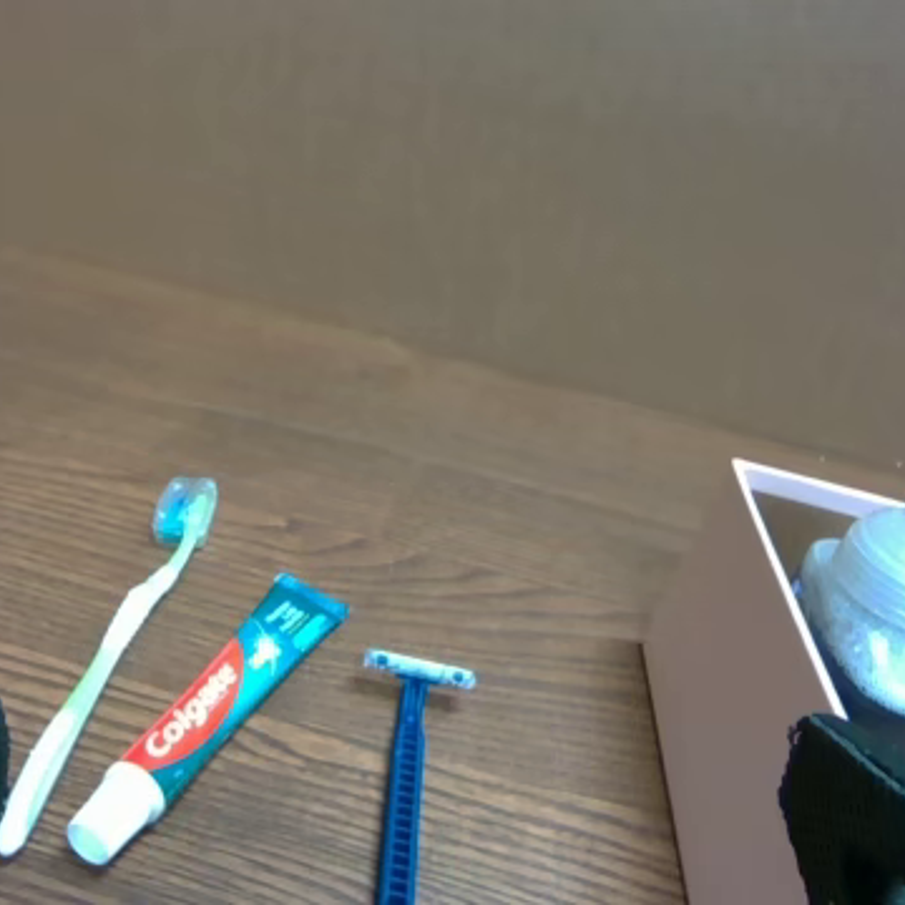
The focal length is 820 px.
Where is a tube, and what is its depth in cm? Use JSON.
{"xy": [297, 614], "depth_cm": 33.8}
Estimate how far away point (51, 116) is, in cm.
57.9
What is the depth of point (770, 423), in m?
0.609
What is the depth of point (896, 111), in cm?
49.4
